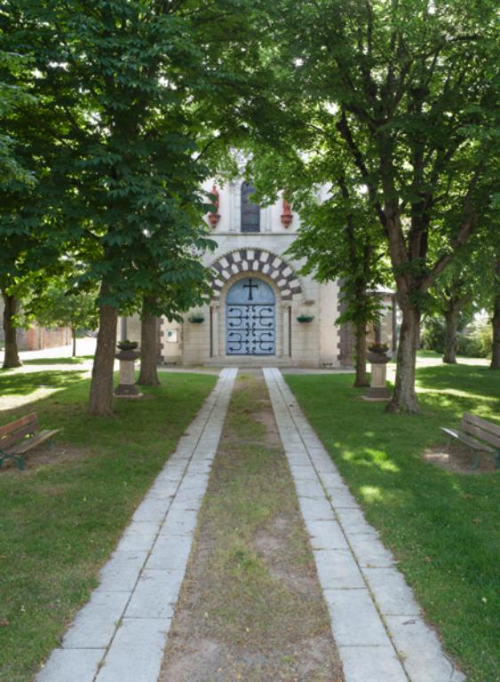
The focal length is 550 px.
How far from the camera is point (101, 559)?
16.4ft

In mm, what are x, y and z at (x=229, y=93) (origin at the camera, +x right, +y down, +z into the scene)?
(-437, -5290, 11664)

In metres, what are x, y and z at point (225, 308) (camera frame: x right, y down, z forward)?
(-1.25, -1.63, 27.42)

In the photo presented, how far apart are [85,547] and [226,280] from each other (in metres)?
22.2

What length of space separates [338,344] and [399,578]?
876 inches

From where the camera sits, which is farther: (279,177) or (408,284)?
(279,177)

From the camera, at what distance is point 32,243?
9445 mm

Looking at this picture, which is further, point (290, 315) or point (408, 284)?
point (290, 315)

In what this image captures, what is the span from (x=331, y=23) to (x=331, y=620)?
35.0ft

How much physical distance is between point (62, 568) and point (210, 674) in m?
1.97

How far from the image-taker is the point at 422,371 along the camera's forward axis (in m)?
23.8

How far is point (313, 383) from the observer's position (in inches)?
766

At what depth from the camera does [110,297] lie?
9.24 metres

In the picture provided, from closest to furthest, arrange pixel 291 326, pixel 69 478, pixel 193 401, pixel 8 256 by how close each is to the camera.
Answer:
pixel 69 478
pixel 8 256
pixel 193 401
pixel 291 326

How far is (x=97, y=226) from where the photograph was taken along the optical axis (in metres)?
10.4

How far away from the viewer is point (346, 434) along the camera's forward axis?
1078 cm

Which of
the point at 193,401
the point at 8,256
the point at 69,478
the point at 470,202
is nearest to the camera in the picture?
the point at 69,478

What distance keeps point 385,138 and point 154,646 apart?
10670 millimetres

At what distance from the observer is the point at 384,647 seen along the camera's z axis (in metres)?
3.67

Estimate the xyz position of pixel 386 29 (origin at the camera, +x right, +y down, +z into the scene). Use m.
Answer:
(2.59, -5.89, 10.31)

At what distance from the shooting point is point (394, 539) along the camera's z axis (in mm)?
5508

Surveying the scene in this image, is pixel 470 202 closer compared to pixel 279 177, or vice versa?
pixel 470 202

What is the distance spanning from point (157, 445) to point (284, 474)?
2.79 metres
